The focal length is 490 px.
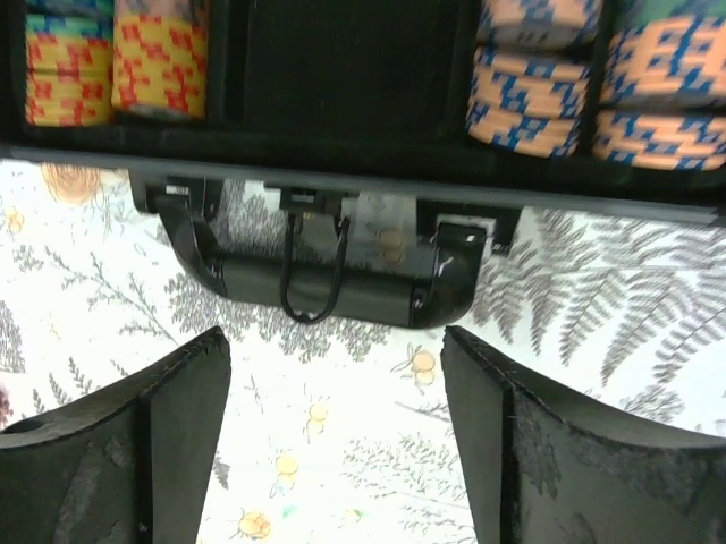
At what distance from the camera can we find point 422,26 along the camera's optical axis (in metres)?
0.202

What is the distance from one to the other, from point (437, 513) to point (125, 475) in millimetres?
205

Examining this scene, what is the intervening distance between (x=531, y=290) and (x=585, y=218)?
0.037 metres

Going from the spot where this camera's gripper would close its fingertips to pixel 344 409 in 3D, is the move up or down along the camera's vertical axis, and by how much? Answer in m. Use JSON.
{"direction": "down", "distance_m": 0.049}

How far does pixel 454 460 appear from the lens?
0.237 meters

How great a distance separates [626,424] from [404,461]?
0.593 feet

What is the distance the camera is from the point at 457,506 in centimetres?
24.0

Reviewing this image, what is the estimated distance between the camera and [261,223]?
0.786ft

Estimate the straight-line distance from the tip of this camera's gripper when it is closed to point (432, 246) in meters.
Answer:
0.057

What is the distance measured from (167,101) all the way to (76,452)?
0.168 m

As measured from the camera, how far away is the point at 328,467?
0.826ft

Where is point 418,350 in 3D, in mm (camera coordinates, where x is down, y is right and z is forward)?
(37, 26, 232)

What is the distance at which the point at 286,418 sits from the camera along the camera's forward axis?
25.3 cm

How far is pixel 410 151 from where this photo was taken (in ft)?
0.589

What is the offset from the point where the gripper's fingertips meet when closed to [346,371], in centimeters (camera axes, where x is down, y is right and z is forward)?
(2.9, 0.0, 9.3)

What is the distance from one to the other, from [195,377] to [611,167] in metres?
0.145

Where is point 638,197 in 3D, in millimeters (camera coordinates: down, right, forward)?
(-25, 91, 167)

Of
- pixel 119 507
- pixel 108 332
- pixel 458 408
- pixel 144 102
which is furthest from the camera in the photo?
pixel 108 332

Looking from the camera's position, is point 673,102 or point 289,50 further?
point 289,50

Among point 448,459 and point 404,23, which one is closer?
point 404,23

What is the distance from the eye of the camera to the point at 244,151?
7.54 inches

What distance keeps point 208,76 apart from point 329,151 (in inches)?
2.74

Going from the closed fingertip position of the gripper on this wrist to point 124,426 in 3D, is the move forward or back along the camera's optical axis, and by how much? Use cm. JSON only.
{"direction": "back", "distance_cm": 7.3}

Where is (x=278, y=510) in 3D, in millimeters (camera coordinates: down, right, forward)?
(130, -46, 262)

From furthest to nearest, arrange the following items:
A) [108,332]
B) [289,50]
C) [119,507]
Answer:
[108,332] > [289,50] > [119,507]

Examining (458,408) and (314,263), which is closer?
(458,408)

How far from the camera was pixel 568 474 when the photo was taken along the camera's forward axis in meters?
0.067
